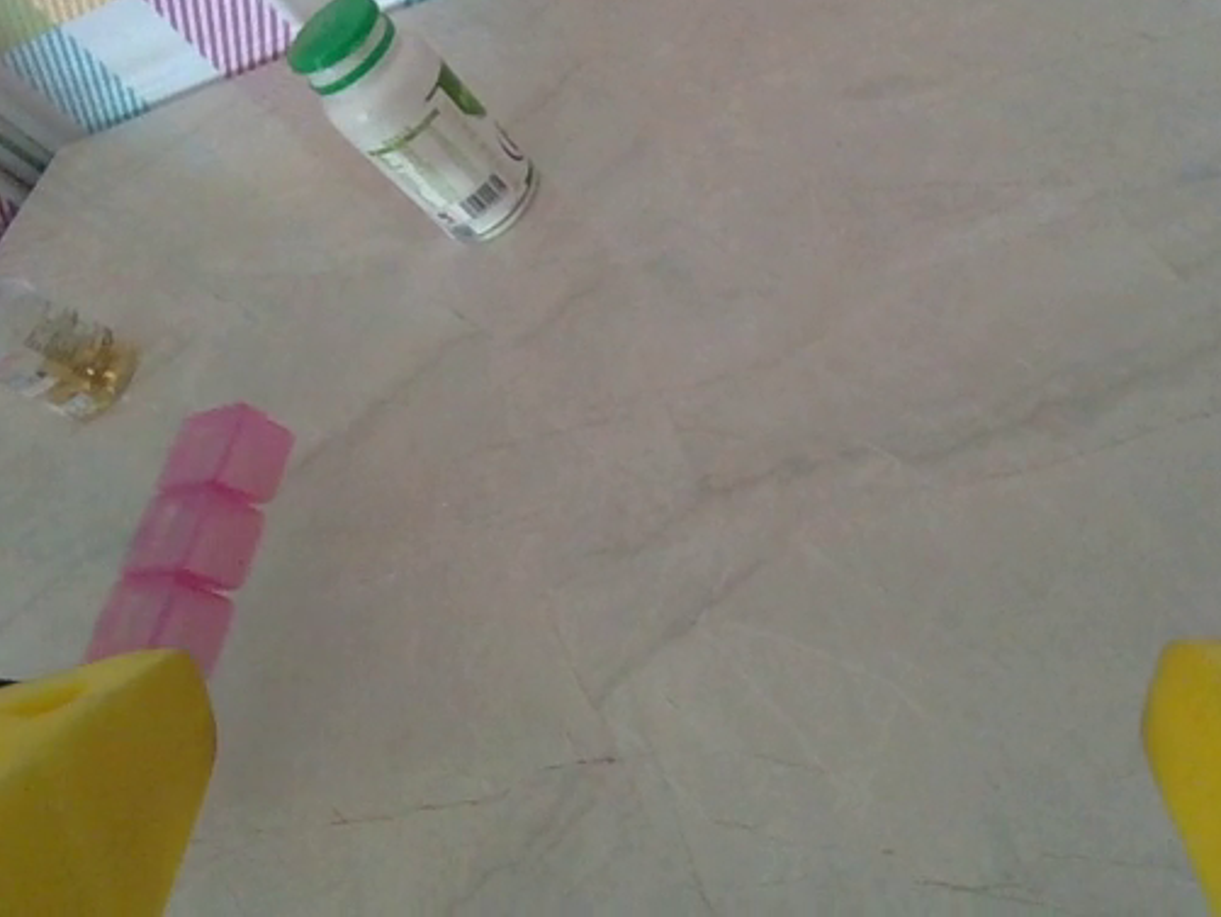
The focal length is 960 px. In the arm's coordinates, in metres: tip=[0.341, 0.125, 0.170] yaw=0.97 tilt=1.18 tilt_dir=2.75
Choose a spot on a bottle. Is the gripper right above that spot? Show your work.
Bottle: at (392, 96)
Going straight down, the gripper lands at: (1011, 910)
Error right in the picture ≈ -0.154 m
Error up in the picture ≈ 0.267 m
Picture right, in the arm's axes = (cos(yaw), sin(yaw)) = (cos(0.97), sin(0.97)) = (0.565, 0.825)
Picture up, in the arm's axes = (-sin(yaw), cos(yaw)) = (-0.825, 0.565)
Move = error right × picture right + error up × picture up = -0.154 × (0.565, 0.825) + 0.267 × (-0.825, 0.565) = (-0.307, 0.024) m
New position = tip + move = (0.341, 0.125) + (-0.307, 0.024) = (0.034, 0.149) m
Distance to move = √((-0.307)² + 0.024²) = 0.308 m
Lined up (within 0.02 m)? 0.308 ≥ 0.02, so no
